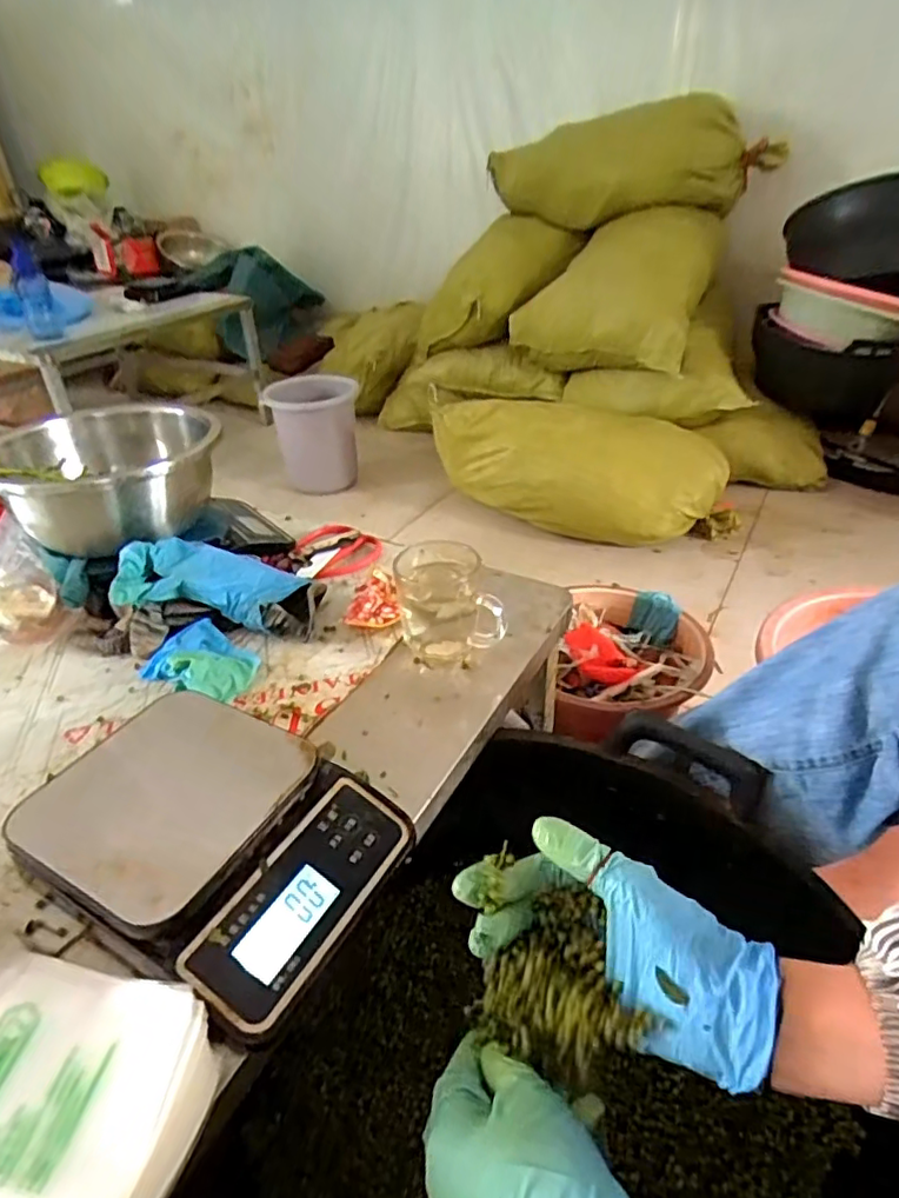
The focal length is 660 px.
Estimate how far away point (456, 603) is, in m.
0.55
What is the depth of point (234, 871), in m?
0.39
